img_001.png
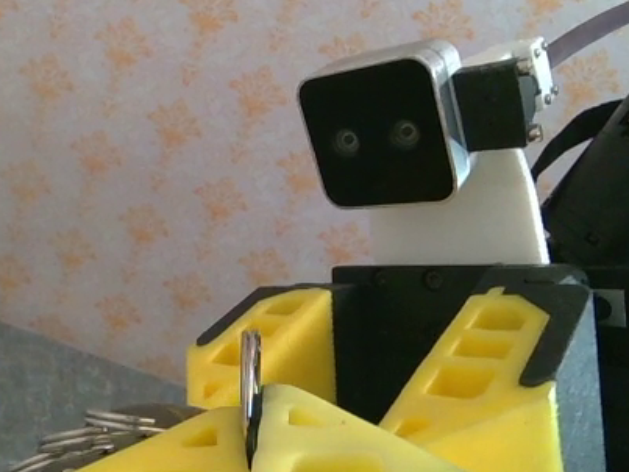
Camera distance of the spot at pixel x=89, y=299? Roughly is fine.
~71 centimeters
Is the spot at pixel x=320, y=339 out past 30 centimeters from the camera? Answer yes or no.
no
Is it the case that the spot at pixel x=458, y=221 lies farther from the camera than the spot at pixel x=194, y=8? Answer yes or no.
no
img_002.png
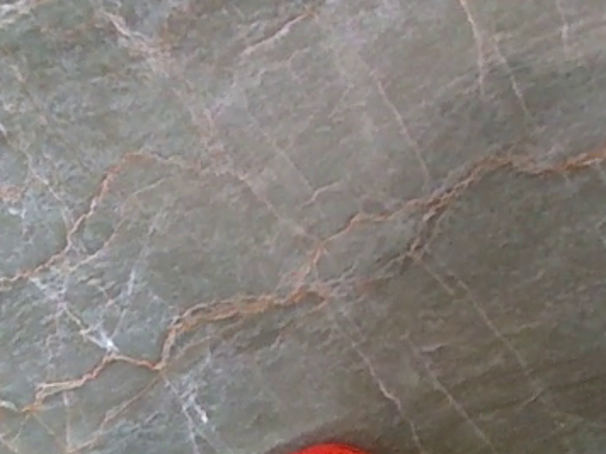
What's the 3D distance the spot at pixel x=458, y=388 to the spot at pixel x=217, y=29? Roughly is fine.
~6 centimeters
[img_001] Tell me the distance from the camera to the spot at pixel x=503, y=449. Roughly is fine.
~11 centimeters
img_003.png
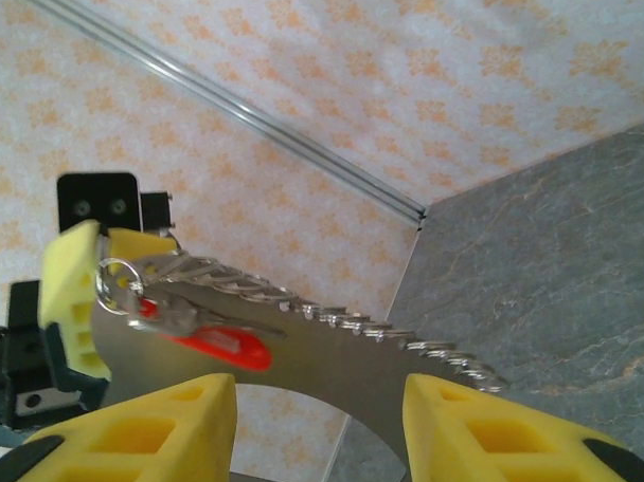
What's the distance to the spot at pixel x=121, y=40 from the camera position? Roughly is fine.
~75 centimeters
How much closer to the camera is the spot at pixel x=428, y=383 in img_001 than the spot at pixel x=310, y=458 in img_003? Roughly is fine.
67 centimeters
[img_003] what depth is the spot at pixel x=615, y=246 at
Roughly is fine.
~41 centimeters
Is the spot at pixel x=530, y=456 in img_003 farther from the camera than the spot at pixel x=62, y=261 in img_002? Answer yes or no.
no
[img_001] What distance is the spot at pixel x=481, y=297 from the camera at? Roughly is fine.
~15 centimeters
